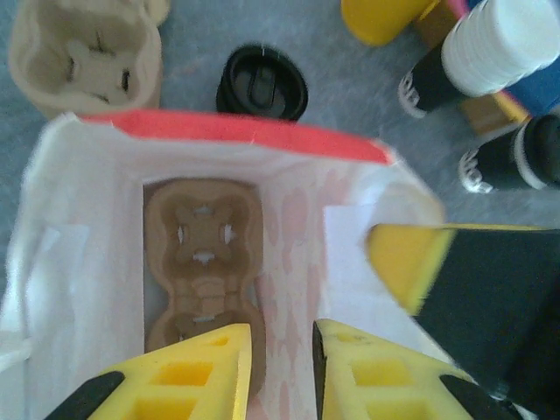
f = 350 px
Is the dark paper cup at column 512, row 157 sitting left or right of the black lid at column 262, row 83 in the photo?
Right
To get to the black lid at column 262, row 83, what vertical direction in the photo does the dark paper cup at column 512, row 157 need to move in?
Up
